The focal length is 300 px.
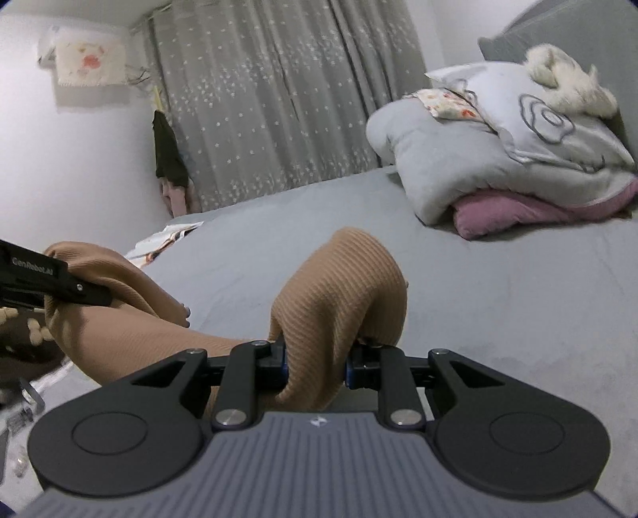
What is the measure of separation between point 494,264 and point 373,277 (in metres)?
0.43

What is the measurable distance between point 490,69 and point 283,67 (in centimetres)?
203.1

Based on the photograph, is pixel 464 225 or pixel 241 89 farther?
pixel 241 89

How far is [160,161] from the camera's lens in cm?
228.4

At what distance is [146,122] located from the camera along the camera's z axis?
2.26 metres

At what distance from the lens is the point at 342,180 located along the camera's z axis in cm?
143.7

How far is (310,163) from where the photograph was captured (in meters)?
2.41

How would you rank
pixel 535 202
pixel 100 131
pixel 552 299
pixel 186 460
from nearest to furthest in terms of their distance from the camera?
pixel 186 460 < pixel 552 299 < pixel 535 202 < pixel 100 131

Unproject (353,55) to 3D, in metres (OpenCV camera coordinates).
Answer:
(0.263, -1.654, 1.976)

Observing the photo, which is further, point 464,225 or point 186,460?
point 464,225

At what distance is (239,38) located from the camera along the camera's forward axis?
6.568 ft

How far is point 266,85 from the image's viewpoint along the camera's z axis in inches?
85.80

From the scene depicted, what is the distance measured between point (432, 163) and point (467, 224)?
5.99 inches

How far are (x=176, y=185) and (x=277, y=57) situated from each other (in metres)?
1.43

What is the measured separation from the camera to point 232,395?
65 millimetres

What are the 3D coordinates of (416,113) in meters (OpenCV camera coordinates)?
(0.252, -0.389, 0.689)

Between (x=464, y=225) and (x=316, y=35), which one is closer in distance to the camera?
(x=464, y=225)

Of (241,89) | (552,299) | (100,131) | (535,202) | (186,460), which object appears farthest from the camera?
(241,89)

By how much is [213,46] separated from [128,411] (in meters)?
2.96

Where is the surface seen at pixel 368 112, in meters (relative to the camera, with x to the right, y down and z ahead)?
(0.382, -1.197, 2.169)

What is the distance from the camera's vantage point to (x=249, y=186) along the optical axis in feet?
8.46

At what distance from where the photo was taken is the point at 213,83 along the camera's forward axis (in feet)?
7.25

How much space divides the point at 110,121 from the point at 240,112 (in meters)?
1.18
